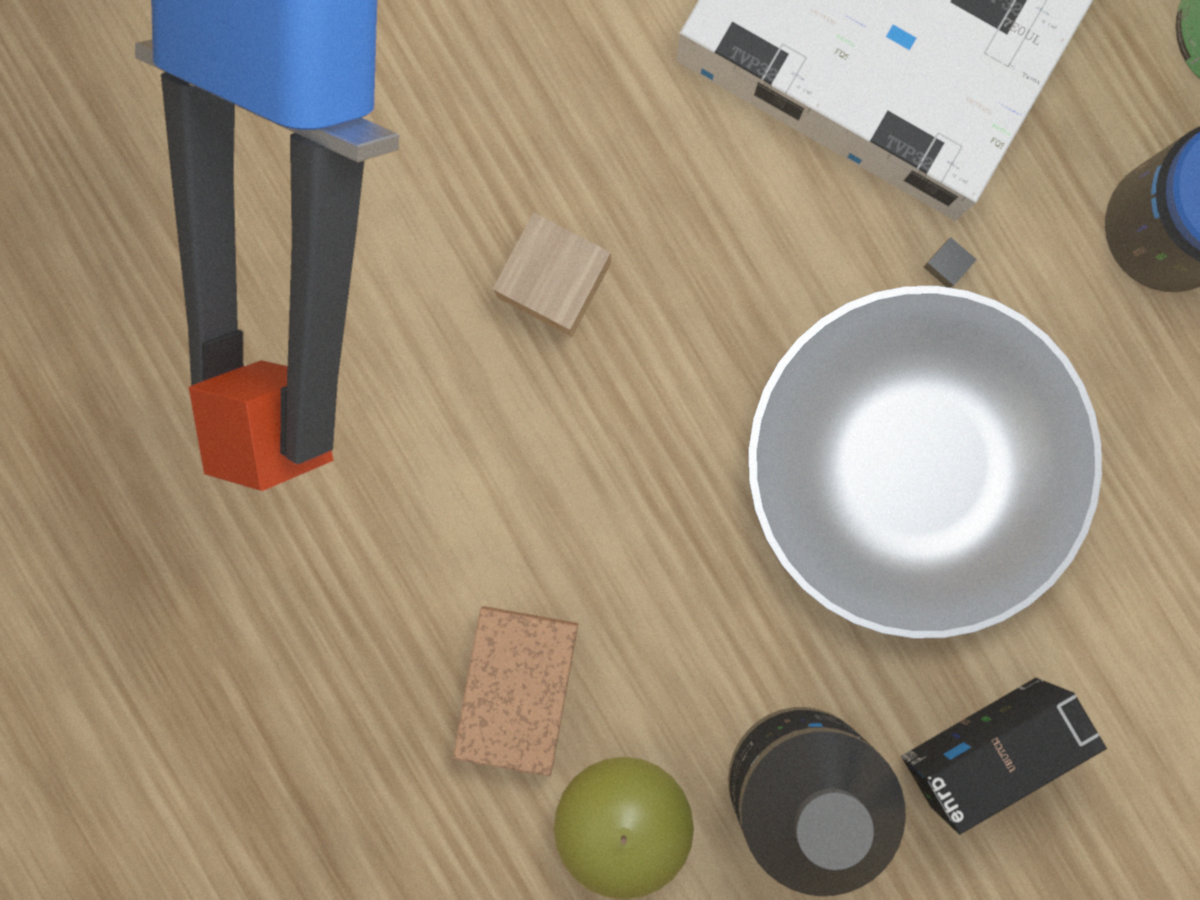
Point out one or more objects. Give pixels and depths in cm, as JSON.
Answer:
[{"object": "bowl", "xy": [925, 462], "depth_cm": 94.8}, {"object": "bottle", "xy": [815, 802], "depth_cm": 79.5}]

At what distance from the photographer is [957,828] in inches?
34.02

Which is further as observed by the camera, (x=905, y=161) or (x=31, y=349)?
(x=31, y=349)

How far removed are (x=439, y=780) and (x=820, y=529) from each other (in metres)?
0.214

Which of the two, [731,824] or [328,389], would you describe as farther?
[731,824]

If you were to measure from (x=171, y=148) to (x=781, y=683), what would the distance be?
400 millimetres

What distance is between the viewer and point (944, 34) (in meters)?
0.900

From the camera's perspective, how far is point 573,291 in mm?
917

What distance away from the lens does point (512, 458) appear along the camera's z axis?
3.132ft

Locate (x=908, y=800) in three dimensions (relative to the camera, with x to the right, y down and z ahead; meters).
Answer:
(0.144, 0.164, 0.947)

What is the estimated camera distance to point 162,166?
96.1 cm

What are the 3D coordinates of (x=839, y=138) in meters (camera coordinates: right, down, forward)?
(0.109, -0.142, 0.925)

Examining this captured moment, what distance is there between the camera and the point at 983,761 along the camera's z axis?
2.837ft

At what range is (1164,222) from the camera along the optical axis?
0.857 m

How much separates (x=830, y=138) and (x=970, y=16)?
0.274 feet

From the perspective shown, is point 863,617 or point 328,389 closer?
point 328,389

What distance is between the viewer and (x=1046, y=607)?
94.9cm

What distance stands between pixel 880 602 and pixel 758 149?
221 millimetres
